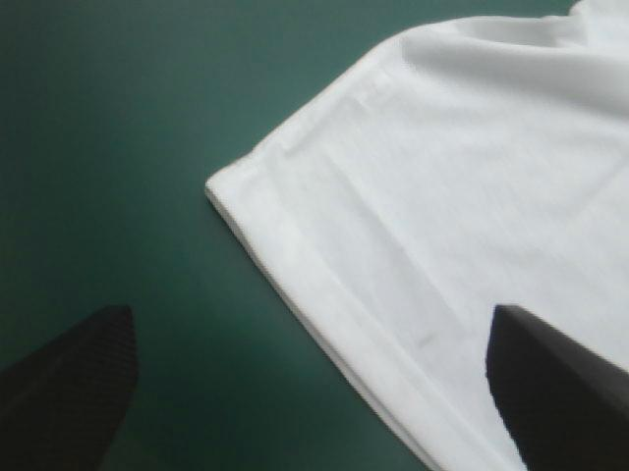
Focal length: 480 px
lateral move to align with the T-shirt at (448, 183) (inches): 2.6 to the right
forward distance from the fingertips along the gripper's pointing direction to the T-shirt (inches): 4.8
